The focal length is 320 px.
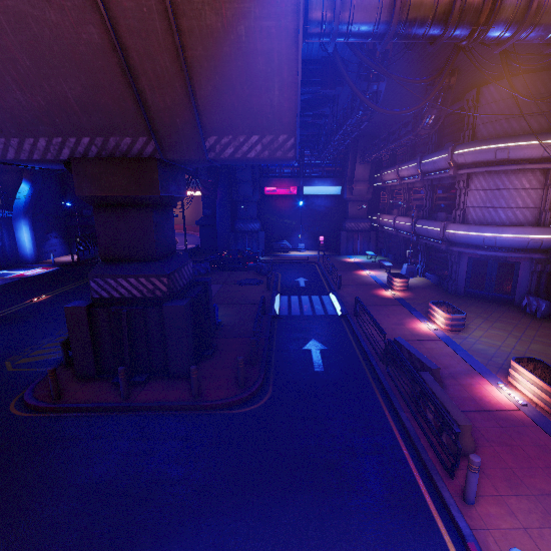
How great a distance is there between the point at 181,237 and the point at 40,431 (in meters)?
52.3

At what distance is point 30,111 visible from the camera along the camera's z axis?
9293mm

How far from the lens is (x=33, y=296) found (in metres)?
23.1

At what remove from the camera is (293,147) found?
9.99 meters

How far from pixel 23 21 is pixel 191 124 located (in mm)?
3944

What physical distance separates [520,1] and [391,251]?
27777 millimetres

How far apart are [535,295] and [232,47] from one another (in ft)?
64.9

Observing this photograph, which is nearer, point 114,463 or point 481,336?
point 114,463

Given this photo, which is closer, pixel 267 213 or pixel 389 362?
pixel 389 362

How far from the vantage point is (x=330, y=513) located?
650cm

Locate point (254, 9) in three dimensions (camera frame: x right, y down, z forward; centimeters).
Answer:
(-42, -580, 710)

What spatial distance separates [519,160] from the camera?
642 inches

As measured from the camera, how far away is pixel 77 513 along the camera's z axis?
6.82 meters

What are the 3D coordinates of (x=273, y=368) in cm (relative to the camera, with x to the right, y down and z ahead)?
(-2, 360, 1238)

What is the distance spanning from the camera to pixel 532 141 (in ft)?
51.1

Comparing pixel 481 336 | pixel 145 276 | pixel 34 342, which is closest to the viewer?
pixel 145 276

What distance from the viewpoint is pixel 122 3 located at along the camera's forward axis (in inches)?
281

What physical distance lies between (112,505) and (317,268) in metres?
25.4

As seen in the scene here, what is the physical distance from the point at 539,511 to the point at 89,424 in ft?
36.8

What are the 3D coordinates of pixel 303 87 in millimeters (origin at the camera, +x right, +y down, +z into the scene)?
(1398, -9158, 15708)

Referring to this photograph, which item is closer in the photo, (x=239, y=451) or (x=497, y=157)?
(x=239, y=451)

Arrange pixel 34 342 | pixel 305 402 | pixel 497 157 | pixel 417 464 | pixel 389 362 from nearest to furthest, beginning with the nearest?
pixel 417 464
pixel 305 402
pixel 389 362
pixel 34 342
pixel 497 157

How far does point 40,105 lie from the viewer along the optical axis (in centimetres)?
913
